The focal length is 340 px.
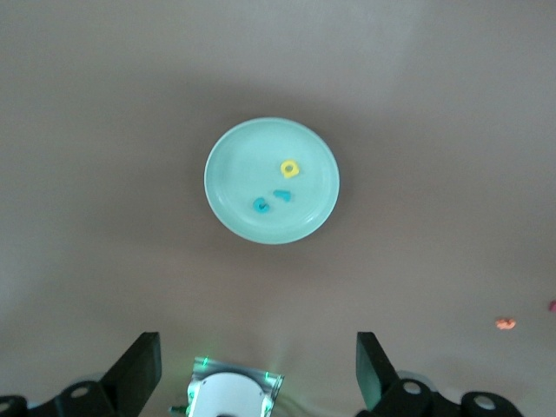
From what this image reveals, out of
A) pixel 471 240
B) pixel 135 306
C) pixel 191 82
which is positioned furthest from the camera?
pixel 135 306

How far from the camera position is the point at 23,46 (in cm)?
44.4

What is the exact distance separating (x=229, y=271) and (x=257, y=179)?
0.609ft

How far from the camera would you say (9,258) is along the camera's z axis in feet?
1.985

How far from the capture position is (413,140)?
481 mm

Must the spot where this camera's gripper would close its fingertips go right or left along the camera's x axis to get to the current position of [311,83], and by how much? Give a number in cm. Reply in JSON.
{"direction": "right", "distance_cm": 5.2}

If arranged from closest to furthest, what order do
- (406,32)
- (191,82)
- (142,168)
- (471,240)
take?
1. (406,32)
2. (191,82)
3. (142,168)
4. (471,240)

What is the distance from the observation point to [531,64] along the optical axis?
0.430 metres

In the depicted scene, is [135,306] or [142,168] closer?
[142,168]

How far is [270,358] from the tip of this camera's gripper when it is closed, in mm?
587

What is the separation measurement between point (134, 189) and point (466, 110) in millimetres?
504

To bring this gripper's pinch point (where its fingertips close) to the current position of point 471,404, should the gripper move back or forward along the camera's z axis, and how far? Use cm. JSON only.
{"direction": "back", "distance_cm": 6.9}

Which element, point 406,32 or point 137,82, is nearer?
point 406,32

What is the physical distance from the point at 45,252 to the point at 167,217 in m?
0.244

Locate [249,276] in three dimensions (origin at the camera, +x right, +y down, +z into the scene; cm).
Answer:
(-5.5, 11.5, 60.2)

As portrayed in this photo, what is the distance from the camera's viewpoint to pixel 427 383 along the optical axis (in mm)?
718

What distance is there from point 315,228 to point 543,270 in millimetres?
407

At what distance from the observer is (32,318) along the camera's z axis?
671 mm

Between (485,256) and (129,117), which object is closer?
(129,117)

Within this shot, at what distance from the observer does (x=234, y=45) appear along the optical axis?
43.3 centimetres

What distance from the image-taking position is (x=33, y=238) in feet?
1.913

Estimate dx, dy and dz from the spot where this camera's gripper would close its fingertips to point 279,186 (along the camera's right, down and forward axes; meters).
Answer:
(0.008, -0.102, 0.352)

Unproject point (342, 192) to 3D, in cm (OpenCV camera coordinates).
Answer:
(9.6, -3.1, 52.2)

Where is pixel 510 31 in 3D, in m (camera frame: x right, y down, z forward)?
(0.285, -0.224, 0.414)

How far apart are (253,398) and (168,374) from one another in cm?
19.6

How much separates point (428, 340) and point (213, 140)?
55.4 centimetres

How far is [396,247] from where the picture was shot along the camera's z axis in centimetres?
56.3
